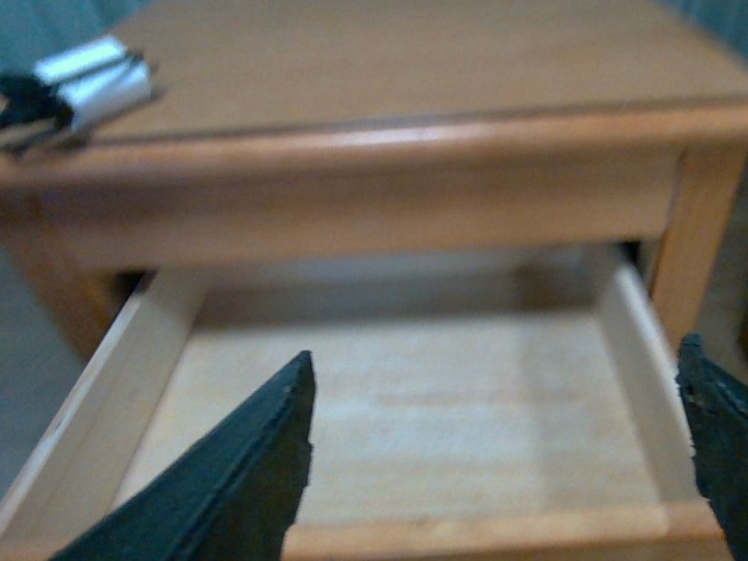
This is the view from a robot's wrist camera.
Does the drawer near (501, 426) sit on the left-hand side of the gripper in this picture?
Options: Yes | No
No
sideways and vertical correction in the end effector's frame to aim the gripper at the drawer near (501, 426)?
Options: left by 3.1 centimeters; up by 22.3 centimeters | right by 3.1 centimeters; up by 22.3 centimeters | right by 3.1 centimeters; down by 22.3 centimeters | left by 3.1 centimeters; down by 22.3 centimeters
right by 3.1 centimeters; down by 22.3 centimeters
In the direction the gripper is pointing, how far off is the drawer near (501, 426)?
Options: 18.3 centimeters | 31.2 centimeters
18.3 centimeters
